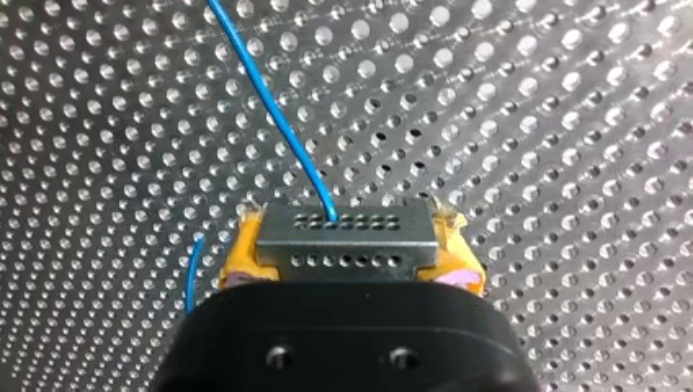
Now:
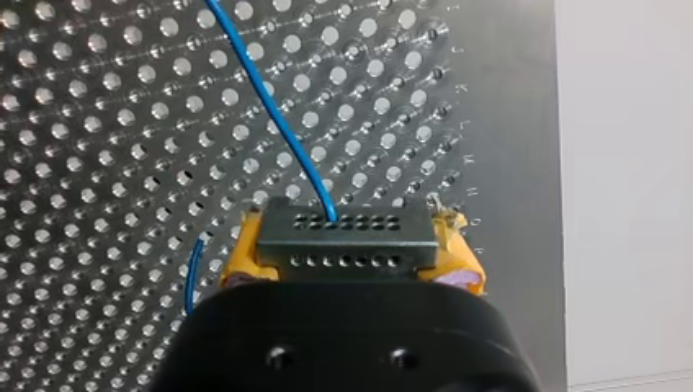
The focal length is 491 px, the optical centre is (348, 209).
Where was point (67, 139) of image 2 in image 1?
[532, 93]
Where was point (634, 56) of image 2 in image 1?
out of view
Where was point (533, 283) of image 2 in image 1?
out of view
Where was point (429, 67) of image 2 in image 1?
out of view
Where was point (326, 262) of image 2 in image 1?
moved
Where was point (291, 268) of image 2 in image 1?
moved
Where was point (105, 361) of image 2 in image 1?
hidden
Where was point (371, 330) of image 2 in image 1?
on the gripper
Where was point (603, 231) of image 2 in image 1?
out of view
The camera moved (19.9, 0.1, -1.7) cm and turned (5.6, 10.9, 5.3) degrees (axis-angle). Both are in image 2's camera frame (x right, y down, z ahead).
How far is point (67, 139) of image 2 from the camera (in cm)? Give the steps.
In image 1: (532, 93)
Lens distortion: small
Without the rotation = (532, 93) rotated by (-5.6, -10.9, -5.3) degrees = (421, 136)
Parallax in x = 421 - 67 = 354 px
Pixels from centre = 421 - 348 = 73 px
Depth = (focal length · move right - pixels from centre · move ahead) / parallax = (491 · 19.9 - 73 · (-1.7)) / 354 = (9770.9 - (-124.1)) / 354 = 9895 / 354 = 28.0 cm
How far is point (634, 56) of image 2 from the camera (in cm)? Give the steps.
In image 1: out of view, so can't triangulate
Depth by eye ≈ 36.6 cm
